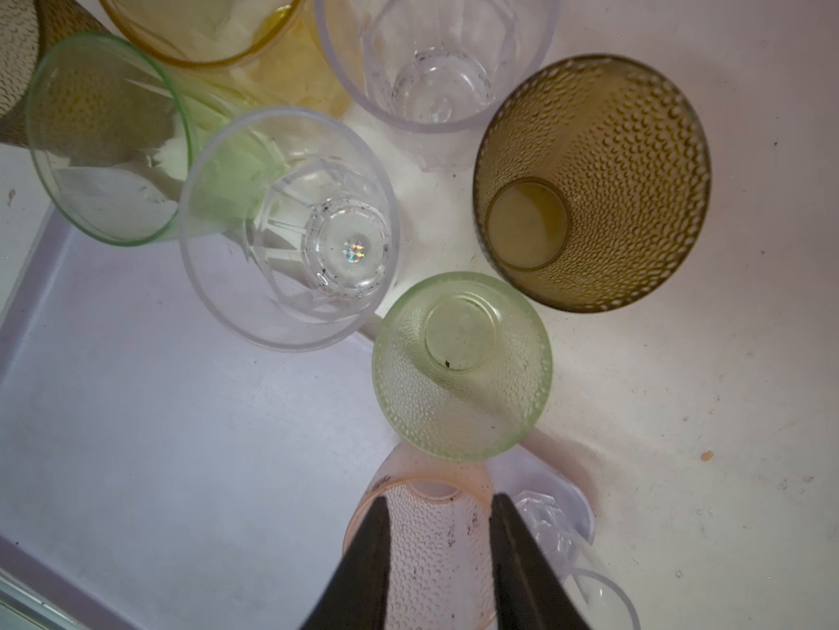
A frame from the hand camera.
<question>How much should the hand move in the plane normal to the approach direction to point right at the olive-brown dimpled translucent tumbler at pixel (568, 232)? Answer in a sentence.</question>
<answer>You'd go 75mm to the right and 35mm up.</answer>
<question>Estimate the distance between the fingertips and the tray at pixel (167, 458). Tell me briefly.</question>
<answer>240mm in a straight line.</answer>
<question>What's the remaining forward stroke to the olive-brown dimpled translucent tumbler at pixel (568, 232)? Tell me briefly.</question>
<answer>Roughly 145mm ahead of the tips.</answer>
